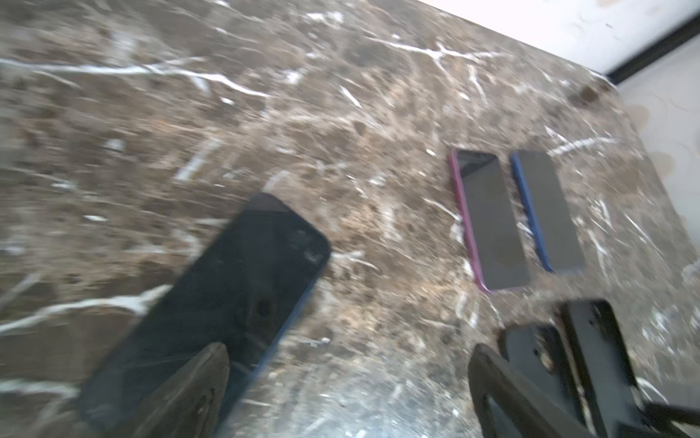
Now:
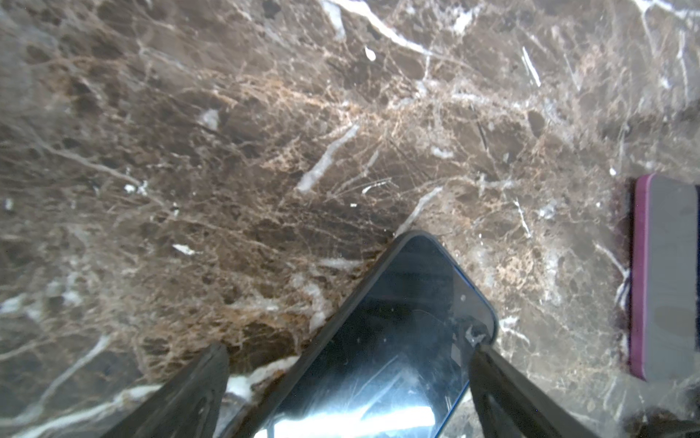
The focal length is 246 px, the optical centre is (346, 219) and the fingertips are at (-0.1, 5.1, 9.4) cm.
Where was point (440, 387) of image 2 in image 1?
[288, 290]
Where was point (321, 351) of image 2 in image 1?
[191, 269]
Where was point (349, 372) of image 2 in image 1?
[214, 283]
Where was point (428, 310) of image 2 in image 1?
[274, 241]
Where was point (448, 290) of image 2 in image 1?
[288, 227]
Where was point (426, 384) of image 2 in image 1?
[277, 289]
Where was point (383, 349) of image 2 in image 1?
[241, 267]
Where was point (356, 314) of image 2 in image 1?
[219, 245]
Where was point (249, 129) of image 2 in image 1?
[140, 147]
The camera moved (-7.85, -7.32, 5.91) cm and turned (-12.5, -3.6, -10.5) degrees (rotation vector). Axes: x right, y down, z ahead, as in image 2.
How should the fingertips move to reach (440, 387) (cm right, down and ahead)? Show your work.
Match in image 1: (288, 290)
Lens distortion: small
Corrected for the turn = (288, 290) rotated by (12.5, 3.6, 10.5) degrees = (299, 224)
Parallax in y = 224 - 387 = -163 px
Pixels from centre = 224 - 219 = 5 px
Depth = (focal length * move down - pixels from centre * move ahead) / parallax = (246 * (-7.32) - 5 * 5.91) / (-163) = (-1800.72 - 29.55) / (-163) = -1830.27 / (-163) = 11.2 cm
Right of the camera: about 4.3 cm
Down from the camera: about 7.2 cm
From the fingertips = (right, down, depth) - fingertips = (4.3, 7.2, 11.2) - (-0.1, 5.1, 9.4) = (4.4, 2.1, 1.8) cm
Is that point where the fingertips would close? no
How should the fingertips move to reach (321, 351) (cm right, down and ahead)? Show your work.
Match in image 1: (191, 269)
Lens distortion: small
Corrected for the turn = (191, 269) rotated by (12.5, 3.6, 10.5) degrees = (211, 188)
Parallax in y = 188 - 351 = -163 px
Pixels from centre = 188 - 219 = -31 px
Depth = (focal length * move down - pixels from centre * move ahead) / parallax = (246 * (-7.32) - (-31) * 5.91) / (-163) = (-1800.72 - (-183.21)) / (-163) = -1617.51 / (-163) = 9.9 cm
Right of the camera: about -1.0 cm
Down from the camera: about 5.0 cm
From the fingertips = (right, down, depth) - fingertips = (-1.0, 5.0, 9.9) - (-0.1, 5.1, 9.4) = (-0.9, -0.1, 0.5) cm
Is that point where the fingertips would close? maybe
